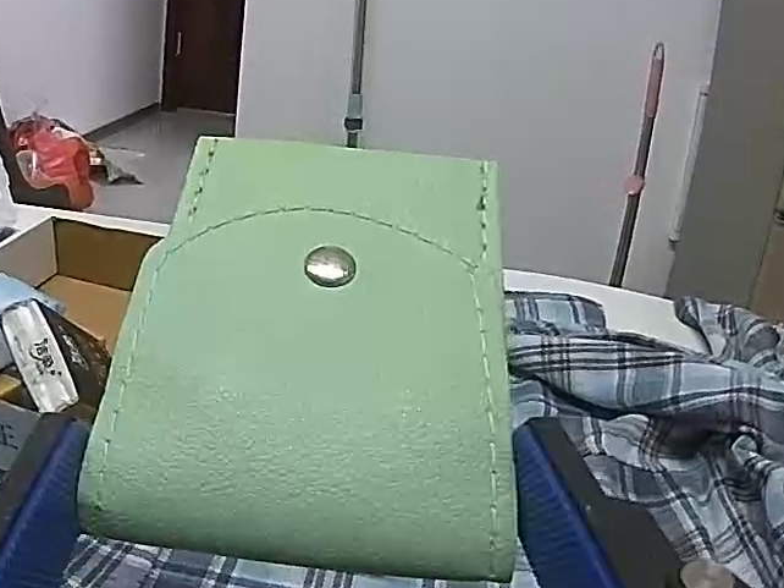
(1) What's the camera's distance to the green pouch?
A: 8.6 centimetres B: 12.2 centimetres C: 17.3 centimetres
Solution: B
(2) Give the 3D distance separating the green pouch @ [291, 410] and the box @ [81, 260].
A: 12.5 centimetres B: 25.3 centimetres C: 36.1 centimetres D: 17.8 centimetres
Solution: C
(3) check: width of the green pouch < 4.9 centimetres?
A: No B: Yes
Solution: A
